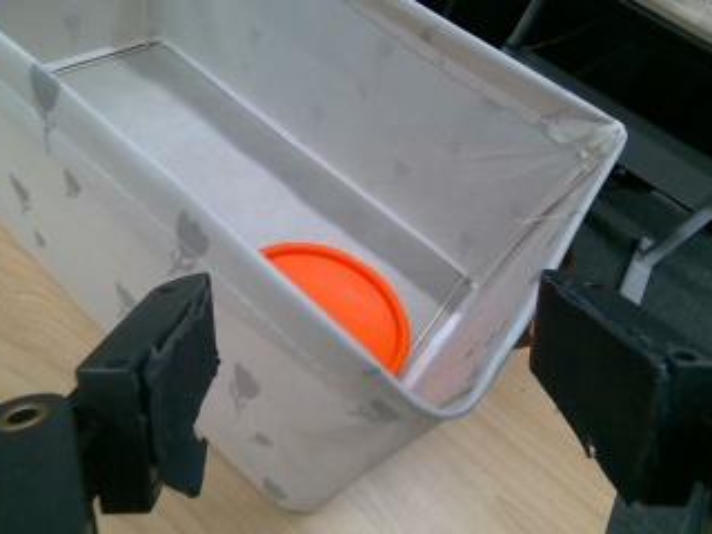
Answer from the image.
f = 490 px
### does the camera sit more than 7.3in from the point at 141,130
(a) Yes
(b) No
a

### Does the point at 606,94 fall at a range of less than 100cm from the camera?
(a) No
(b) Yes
a

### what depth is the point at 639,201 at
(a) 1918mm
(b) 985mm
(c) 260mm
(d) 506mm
a

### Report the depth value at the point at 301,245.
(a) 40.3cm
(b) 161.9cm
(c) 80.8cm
a

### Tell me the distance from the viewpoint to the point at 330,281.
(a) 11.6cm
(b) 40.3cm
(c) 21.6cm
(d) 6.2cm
b

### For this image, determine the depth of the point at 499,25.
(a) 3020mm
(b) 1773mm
b

